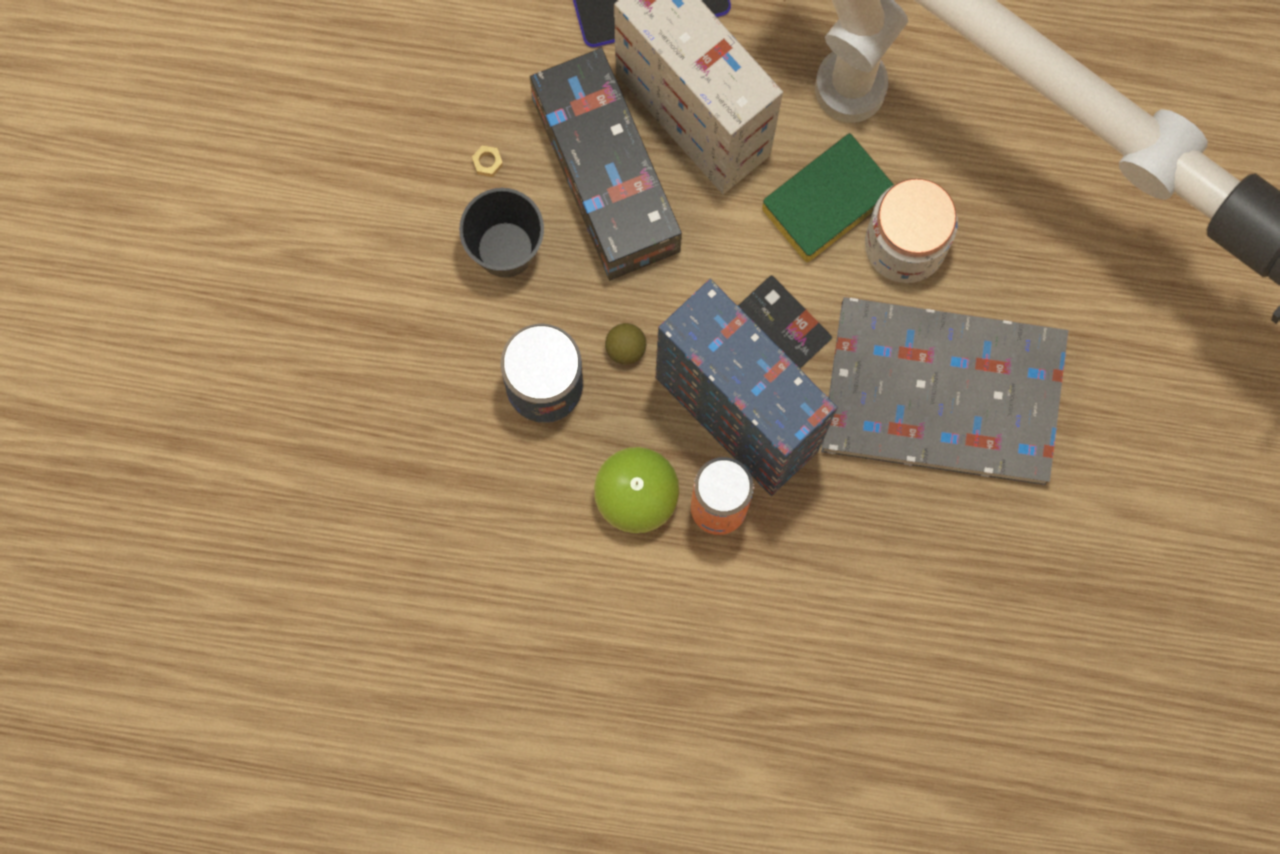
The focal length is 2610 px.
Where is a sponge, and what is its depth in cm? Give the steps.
Location: (827, 197)
Edges: (782, 233), (874, 161)
Size in the image = √((874 - 782)² + (233 - 161)²) = 117 px
Real size ≈ 11.4 cm
Distance from the camera = focal length × real size / size in the image = 2610 × 11.4 / 117 = 254.3 cm
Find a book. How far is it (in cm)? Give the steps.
Location: (946, 391)
Edges: (832, 374), (1058, 407)
Size in the image = √((1058 - 832)² + (407 - 374)²) = 228 px
Real size ≈ 21.6 cm
Distance from the camera = focal length × real size / size in the image = 2610 × 21.6 / 228 = 247.3 cm
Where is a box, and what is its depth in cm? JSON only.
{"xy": [741, 387], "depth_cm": 225.5}
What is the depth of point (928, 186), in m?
2.412
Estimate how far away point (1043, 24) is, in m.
2.552
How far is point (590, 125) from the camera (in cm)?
245.5
